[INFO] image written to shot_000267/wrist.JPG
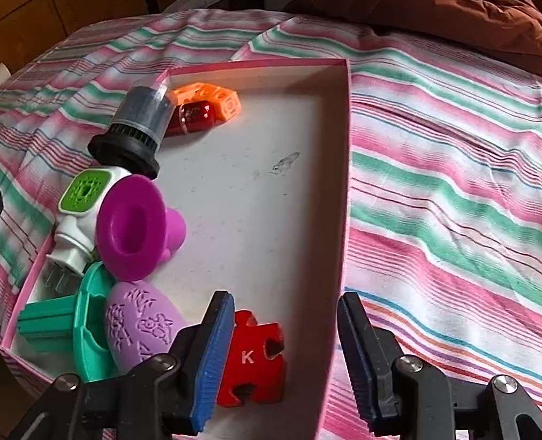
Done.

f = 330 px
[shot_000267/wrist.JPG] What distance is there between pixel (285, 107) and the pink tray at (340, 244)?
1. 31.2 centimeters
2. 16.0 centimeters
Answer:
2.
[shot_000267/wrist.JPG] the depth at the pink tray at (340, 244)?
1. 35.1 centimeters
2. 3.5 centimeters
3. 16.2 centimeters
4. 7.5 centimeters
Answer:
3.
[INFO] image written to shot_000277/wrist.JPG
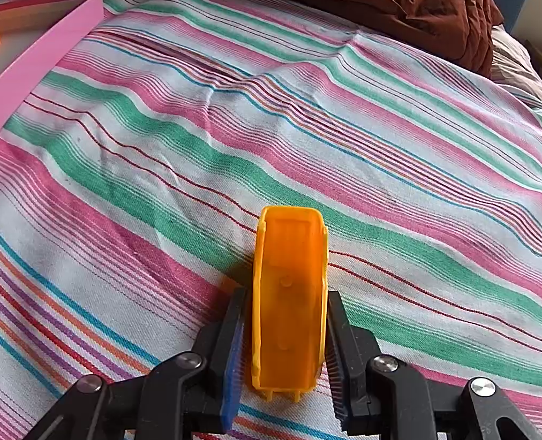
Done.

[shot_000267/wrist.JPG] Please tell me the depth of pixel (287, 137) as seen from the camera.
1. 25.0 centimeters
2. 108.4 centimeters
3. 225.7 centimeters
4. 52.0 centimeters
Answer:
1.
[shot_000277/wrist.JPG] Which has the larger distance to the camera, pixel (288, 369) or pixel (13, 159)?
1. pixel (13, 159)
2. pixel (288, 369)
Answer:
1.
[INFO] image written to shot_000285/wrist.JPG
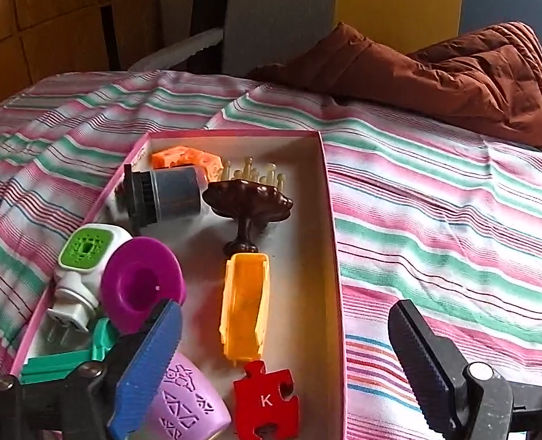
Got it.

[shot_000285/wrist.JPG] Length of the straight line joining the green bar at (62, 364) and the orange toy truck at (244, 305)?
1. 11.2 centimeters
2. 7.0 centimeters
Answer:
1.
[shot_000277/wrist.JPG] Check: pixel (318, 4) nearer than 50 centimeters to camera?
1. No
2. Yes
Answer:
2.
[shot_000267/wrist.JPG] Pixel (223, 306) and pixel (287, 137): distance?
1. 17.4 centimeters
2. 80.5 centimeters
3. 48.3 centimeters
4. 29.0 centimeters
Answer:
1.
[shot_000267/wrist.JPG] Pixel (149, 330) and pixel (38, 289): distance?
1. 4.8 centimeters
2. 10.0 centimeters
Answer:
2.
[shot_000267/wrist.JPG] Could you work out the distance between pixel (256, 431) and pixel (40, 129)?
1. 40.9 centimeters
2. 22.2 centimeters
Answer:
1.
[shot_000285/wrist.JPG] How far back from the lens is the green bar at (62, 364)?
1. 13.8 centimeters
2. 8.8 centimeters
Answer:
1.
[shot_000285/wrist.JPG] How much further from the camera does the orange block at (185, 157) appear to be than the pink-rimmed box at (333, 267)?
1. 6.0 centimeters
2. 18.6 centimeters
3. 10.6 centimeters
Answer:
3.
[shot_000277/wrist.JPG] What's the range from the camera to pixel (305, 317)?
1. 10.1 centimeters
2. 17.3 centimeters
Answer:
1.
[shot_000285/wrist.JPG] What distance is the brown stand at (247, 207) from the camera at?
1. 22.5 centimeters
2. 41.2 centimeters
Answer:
1.
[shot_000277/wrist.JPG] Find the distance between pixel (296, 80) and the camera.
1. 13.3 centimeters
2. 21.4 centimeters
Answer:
2.
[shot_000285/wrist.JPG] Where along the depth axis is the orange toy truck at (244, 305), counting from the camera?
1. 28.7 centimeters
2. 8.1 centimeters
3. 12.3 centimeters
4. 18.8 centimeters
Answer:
4.
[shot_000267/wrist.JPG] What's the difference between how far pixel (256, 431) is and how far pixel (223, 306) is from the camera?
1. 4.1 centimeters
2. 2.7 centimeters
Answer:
2.
